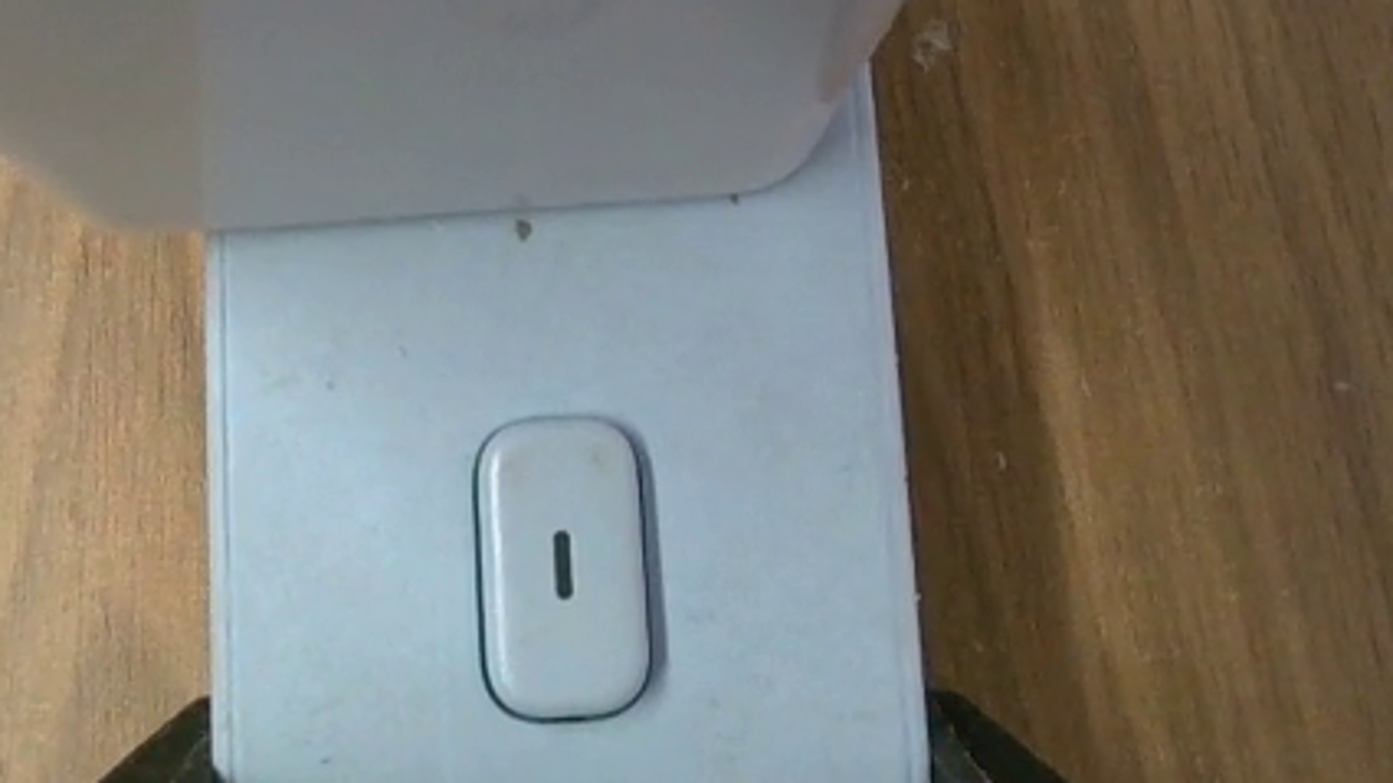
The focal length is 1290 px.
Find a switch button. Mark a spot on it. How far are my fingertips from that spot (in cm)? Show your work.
Where the fingertips would meet: pixel (578, 769), depth ≈ 9.6 cm
Switch button: pixel (562, 535), depth ≈ 7.9 cm
Forward = object depth − fingertip depth = 7.9 − 9.6 = -1.7 cm
Right of the fingertips ≈ -0.1 cm
Down from the fingertips ≈ -2.0 cm
Distance = √(forward² + right² + down²) = √((-1.7)² + (-0.1)² + (-2.0)²) = 2.6 cm
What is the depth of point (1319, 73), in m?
0.126
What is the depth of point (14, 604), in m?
0.114
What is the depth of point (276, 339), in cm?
8.2
